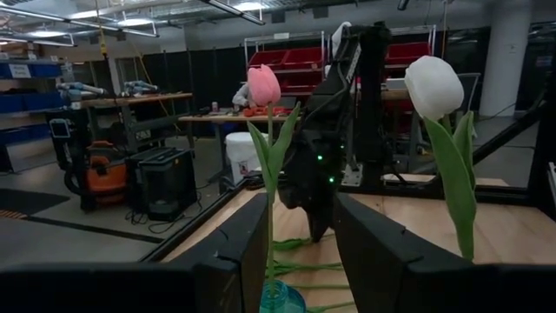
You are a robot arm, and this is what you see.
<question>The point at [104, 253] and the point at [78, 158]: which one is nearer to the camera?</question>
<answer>I'd say the point at [104, 253].</answer>
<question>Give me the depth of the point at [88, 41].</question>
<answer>Depth: 4.97 m.</answer>
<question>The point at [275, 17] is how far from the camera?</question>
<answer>Roughly 4.93 m from the viewpoint.</answer>
